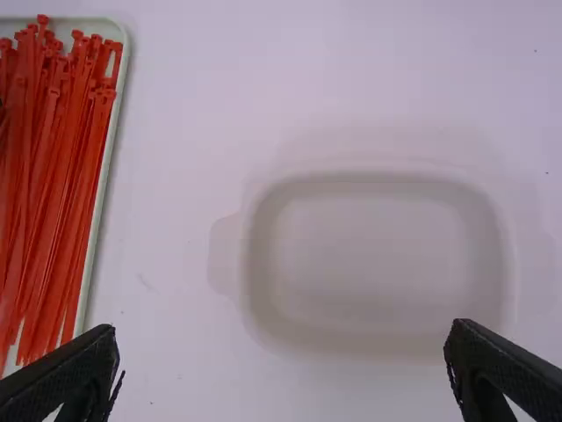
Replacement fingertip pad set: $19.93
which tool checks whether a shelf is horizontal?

a spirit level

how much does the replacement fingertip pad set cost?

$19.93

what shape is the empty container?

It's a rectangle with rounded corners.

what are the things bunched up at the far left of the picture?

red zip ties

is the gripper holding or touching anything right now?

no, nothing

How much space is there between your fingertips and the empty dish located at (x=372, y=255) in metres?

0.202 m.

